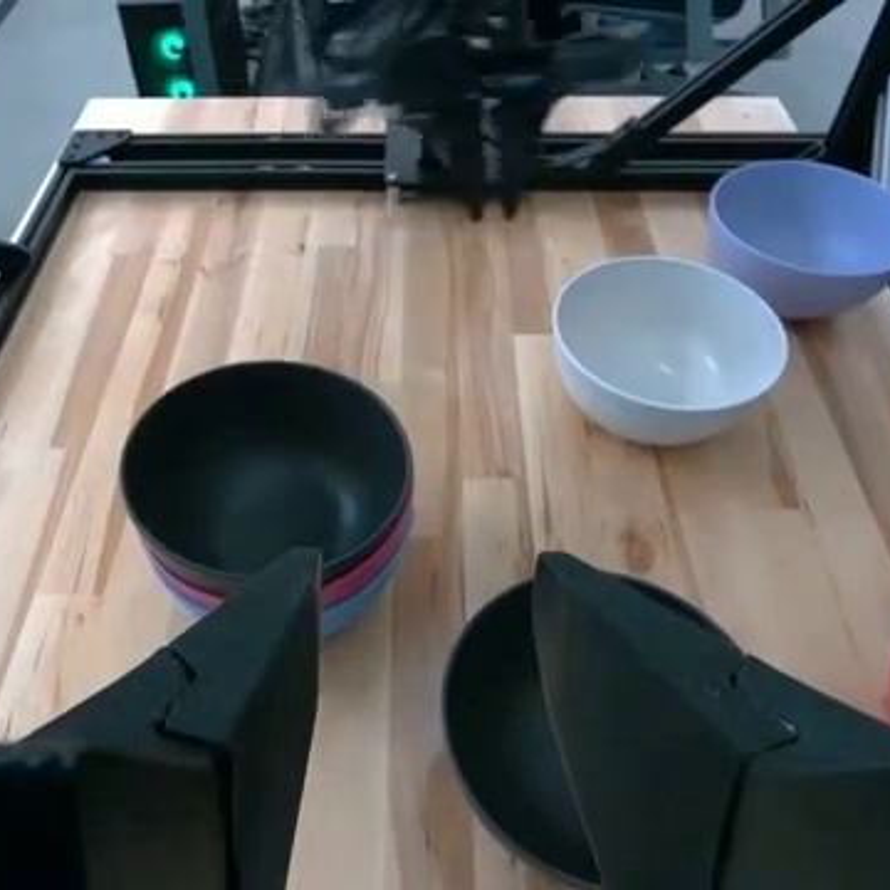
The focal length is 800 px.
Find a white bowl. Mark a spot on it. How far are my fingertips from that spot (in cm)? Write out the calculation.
Where the fingertips would meet: pixel (443, 592), depth ≈ 11.0 cm
White bowl: pixel (668, 332), depth ≈ 58.9 cm
Forward = object depth − fingertip depth = 58.9 − 11.0 = 47.9 cm
Right of the fingertips ≈ 21.1 cm
Down from the fingertips ≈ -10.7 cm
Straight-line distance = √(forward² + right² + down²) = √(47.9² + 21.1² + (-10.7)²) = 53.4 cm
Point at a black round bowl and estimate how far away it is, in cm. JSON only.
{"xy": [268, 456], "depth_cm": 49.1}
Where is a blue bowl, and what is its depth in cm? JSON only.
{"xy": [817, 233], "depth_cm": 65.2}
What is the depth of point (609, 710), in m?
0.08
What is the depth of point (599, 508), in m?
0.53
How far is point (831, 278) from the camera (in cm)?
56.3
